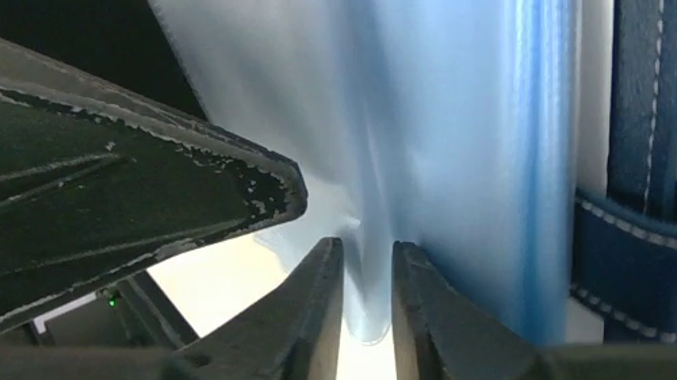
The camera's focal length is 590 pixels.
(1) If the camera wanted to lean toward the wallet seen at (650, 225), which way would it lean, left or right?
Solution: right
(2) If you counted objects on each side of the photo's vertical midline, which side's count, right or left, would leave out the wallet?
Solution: left
